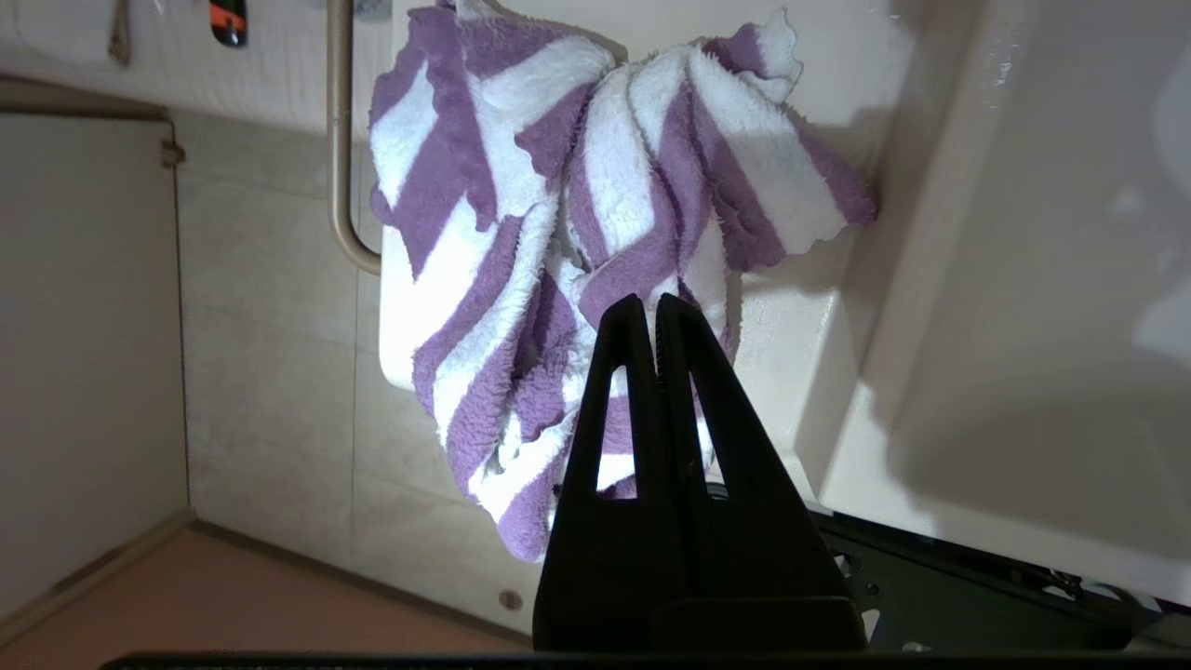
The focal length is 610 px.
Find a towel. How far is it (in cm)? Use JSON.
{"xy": [577, 215], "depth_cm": 23.0}
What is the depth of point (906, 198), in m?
0.190
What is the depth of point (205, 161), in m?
1.359
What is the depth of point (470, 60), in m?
0.229
